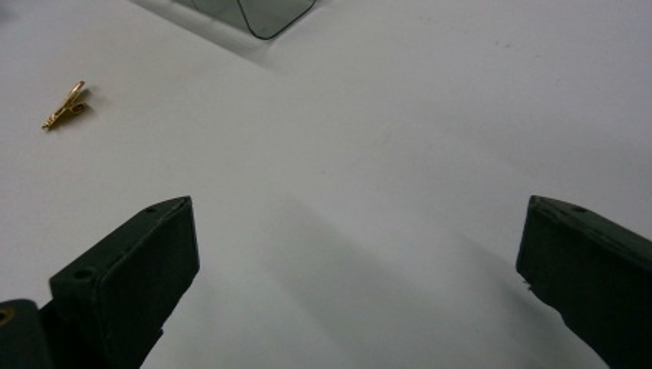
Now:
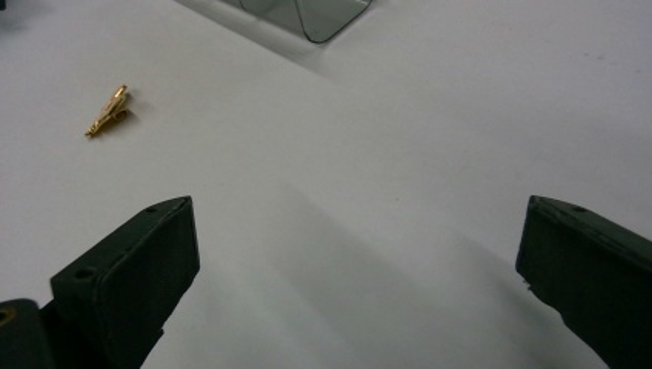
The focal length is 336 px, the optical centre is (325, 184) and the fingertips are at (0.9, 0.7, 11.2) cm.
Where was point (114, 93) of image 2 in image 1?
[72, 88]
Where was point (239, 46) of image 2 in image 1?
[193, 44]
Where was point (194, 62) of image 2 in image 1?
[150, 59]
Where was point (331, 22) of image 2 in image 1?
[277, 20]
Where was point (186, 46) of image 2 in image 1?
[144, 45]
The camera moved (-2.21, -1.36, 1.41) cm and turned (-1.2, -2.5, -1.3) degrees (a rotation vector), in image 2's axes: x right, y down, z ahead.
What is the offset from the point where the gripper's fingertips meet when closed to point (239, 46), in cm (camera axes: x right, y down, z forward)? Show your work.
Same point in image 1: (193, 44)
Lens distortion: small
Without the rotation = (193, 44) rotated by (1.2, 2.5, 1.3) degrees = (212, 35)
Parallax in x = 212 - 239 = -27 px
Pixels from centre = 212 - 325 = -113 px
Depth = (focal length * move right - pixels from centre * move ahead) / parallax = (336 * (-2.21) - (-113) * 1.41) / (-27) = (-742.56 - (-159.33)) / (-27) = -583.23 / (-27) = 21.6 cm
Right of the camera = (x - centre x) * depth / focal length = (239 - 325) * 21.6 / 336 = -5.5 cm
Down from the camera = (y - centre y) * depth / focal length = (46 - 184) * 21.6 / 336 = -8.9 cm
Offset = (right, down, depth) - fingertips = (-5.5, -8.9, 21.6) - (0.9, 0.7, 11.2) = (-6.4, -9.6, 10.4) cm
Between the fingers? no
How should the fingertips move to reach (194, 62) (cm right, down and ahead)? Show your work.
Same point in image 1: (150, 59)
Lens distortion: small, but the shift is too small to rely on once the turn is undone
Estimated depth: about 21.1 cm
Right of the camera = (x - centre x) * depth / focal length = (194 - 325) * 21.1 / 336 = -8.2 cm
Down from the camera = (y - centre y) * depth / focal length = (62 - 184) * 21.1 / 336 = -7.7 cm
Offset = (right, down, depth) - fingertips = (-8.2, -7.7, 21.1) - (0.9, 0.7, 11.2) = (-9.1, -8.4, 9.9) cm
Between the fingers? no
